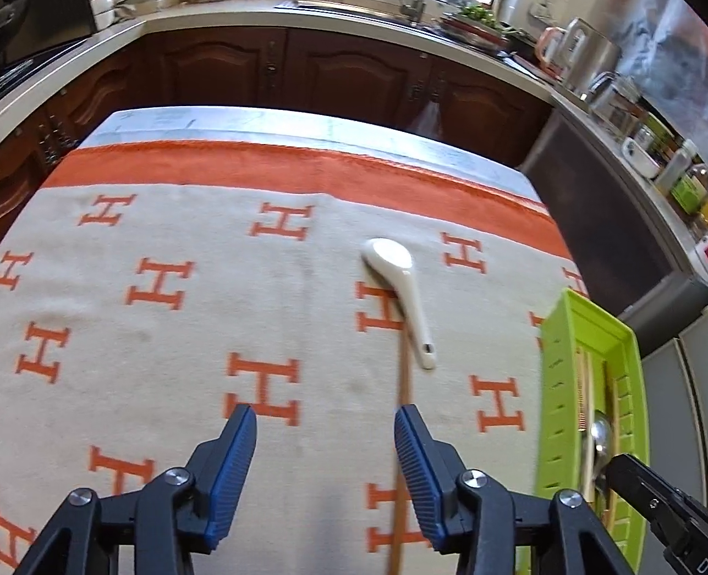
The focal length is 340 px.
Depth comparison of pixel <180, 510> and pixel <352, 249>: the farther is pixel <352, 249>.
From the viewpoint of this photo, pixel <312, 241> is 27.8 centimetres away.
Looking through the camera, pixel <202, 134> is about 35.4 centimetres away.
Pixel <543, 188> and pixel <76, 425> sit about 104.4 centimetres from each other.
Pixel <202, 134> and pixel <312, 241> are 22.5 centimetres apart.
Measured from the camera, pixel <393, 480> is 18.1 centimetres away.
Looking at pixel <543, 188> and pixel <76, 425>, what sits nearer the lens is pixel <76, 425>.
